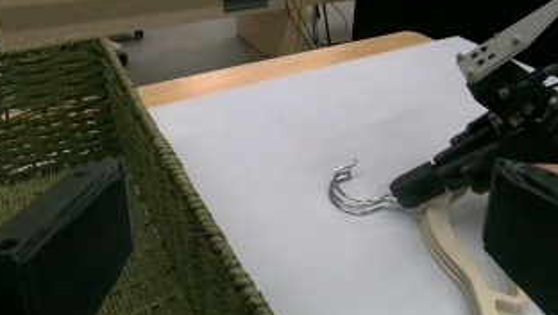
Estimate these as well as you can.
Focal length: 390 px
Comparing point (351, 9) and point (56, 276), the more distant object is point (351, 9).
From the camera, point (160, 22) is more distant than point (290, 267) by 117 cm.
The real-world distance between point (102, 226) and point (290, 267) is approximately 23 cm.
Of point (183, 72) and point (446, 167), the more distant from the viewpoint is point (183, 72).
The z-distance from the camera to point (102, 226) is 8 cm.
